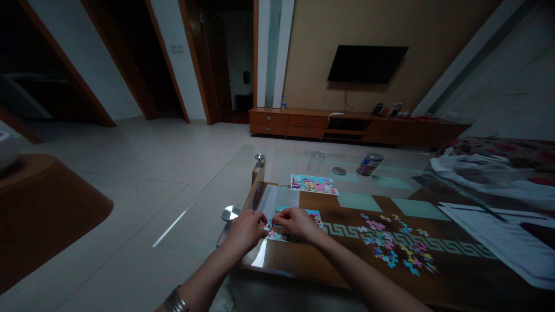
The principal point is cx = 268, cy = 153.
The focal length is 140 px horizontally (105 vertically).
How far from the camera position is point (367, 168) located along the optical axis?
53.4 cm

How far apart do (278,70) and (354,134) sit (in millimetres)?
1367

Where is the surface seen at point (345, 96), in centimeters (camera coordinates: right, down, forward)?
(97.5, -96.3, 171.4)

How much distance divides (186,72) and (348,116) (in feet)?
7.239

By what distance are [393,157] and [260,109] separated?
191.9 cm

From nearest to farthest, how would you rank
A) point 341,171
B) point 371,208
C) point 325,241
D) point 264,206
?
1. point 325,241
2. point 371,208
3. point 341,171
4. point 264,206

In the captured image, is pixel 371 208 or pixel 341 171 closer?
pixel 371 208

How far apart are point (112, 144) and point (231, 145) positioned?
1353 millimetres

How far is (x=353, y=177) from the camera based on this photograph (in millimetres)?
558

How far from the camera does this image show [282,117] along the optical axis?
5.233 feet

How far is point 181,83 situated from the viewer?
6.117ft

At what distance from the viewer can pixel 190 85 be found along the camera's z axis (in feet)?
6.145

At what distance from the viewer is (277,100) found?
5.853 ft

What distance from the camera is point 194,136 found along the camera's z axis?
1.857 metres

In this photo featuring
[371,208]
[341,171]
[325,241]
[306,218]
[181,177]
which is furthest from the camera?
[181,177]

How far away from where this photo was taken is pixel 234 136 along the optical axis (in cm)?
193.2

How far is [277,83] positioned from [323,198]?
177.0 centimetres

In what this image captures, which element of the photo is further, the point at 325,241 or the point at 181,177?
the point at 181,177

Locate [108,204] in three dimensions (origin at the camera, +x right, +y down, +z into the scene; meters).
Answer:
(-0.979, 0.408, 0.827)

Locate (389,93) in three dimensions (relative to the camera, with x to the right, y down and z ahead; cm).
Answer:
(147.2, -96.9, 164.1)

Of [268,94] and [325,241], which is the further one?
[268,94]

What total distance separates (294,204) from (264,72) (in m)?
1.878

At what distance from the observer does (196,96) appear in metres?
1.973
